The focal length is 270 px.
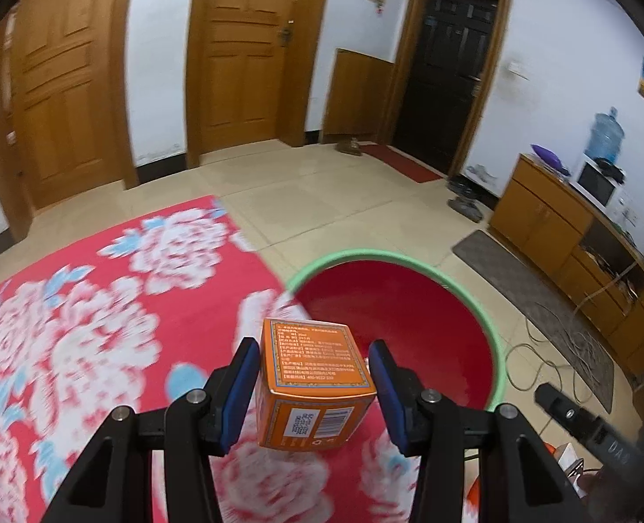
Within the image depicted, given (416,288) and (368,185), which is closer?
(416,288)

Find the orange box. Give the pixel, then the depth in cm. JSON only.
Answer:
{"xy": [315, 389], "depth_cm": 9.5}

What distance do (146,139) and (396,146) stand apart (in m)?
2.320

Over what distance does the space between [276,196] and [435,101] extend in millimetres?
1840

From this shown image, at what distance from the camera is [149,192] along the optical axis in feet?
4.367

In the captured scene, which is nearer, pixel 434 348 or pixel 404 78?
pixel 434 348

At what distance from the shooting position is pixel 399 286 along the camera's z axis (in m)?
0.335

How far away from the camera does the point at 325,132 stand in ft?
7.189

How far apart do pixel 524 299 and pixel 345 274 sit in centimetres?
135.3

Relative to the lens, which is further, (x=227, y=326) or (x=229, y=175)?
(x=229, y=175)

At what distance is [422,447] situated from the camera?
61mm

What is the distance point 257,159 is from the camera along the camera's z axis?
1802mm

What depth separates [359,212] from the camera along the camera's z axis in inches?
56.78

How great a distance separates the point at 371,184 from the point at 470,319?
159.8cm

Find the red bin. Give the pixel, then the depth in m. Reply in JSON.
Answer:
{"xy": [407, 319], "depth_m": 0.359}

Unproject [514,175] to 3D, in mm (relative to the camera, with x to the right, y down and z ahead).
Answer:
(1161, -535, 1268)

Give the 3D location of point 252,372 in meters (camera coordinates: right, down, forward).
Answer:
(-0.028, 0.045, 0.100)

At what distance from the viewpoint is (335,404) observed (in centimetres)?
9.5

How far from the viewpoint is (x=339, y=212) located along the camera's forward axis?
142.0 centimetres
